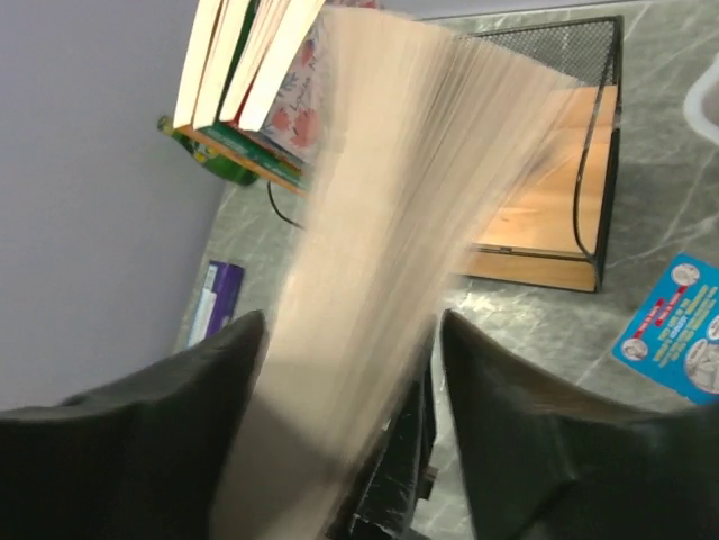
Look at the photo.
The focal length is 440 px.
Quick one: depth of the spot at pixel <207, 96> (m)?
0.319

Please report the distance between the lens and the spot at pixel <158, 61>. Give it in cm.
71.5

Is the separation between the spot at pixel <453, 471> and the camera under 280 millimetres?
no

